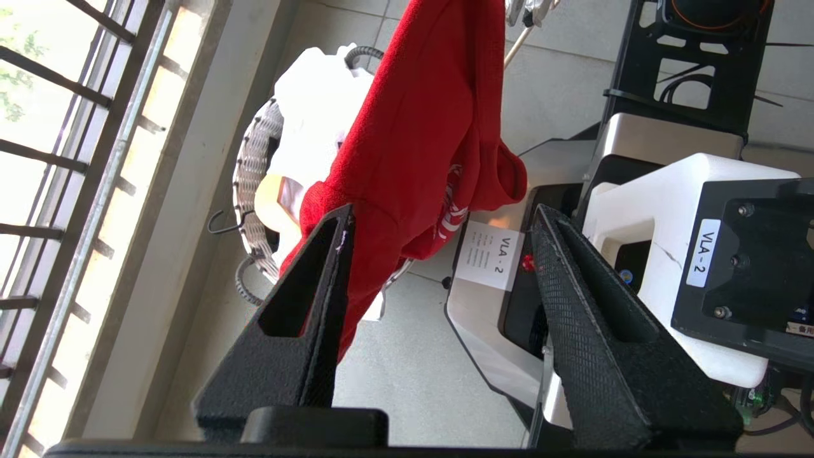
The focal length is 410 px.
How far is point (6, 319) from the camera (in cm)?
72.8
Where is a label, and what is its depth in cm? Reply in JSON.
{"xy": [710, 224], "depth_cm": 24.0}
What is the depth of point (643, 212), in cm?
32.6
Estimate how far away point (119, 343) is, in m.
0.829
